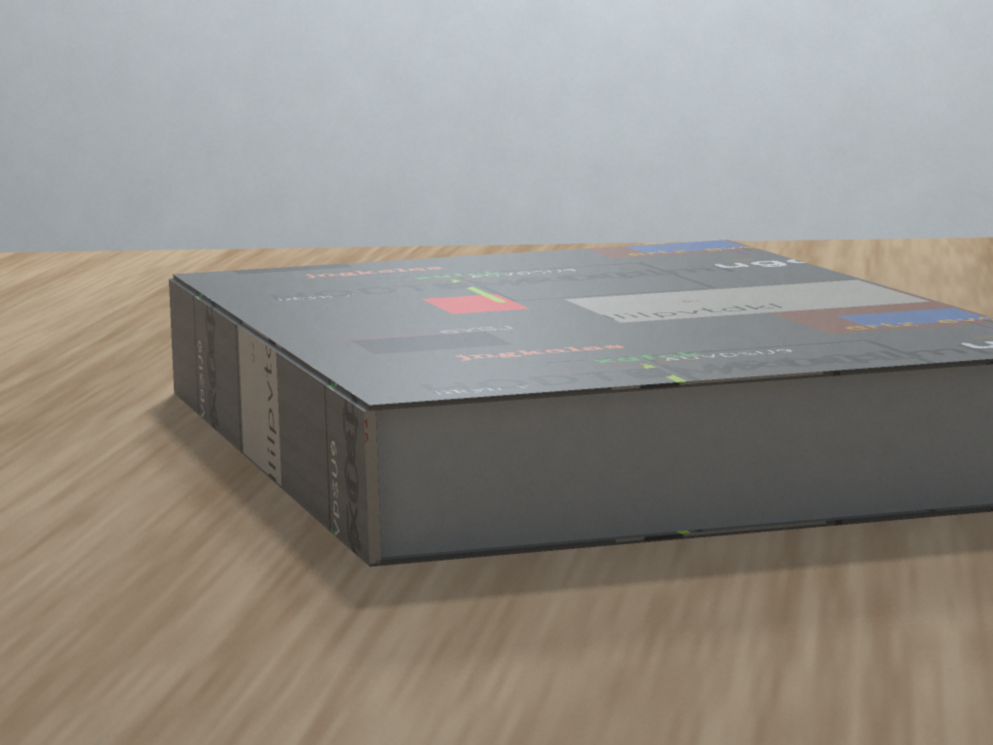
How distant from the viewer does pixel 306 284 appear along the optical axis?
0.660 m

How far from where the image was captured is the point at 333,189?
124.19 inches

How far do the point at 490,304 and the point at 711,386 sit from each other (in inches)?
4.31

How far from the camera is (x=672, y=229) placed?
3.088 metres

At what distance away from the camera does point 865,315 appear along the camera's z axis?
587 mm

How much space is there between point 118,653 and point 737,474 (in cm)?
12.2

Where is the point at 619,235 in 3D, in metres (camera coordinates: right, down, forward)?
(0.125, -0.140, 3.100)

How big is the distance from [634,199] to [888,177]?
0.845 feet

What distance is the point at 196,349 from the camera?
0.656m

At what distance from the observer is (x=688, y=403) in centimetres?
51.7

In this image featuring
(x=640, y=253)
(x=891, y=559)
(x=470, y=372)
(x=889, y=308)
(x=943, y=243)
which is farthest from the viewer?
(x=943, y=243)

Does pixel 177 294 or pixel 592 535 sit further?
pixel 177 294

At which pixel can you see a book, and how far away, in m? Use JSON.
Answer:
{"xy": [588, 396], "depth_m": 0.512}

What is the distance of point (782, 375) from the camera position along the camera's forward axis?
51.9 centimetres

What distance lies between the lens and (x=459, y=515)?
50.9 centimetres

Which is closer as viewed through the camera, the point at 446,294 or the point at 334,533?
the point at 334,533

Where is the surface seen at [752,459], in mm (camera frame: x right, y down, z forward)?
(44, 15, 522)

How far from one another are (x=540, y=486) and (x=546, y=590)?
0.033m
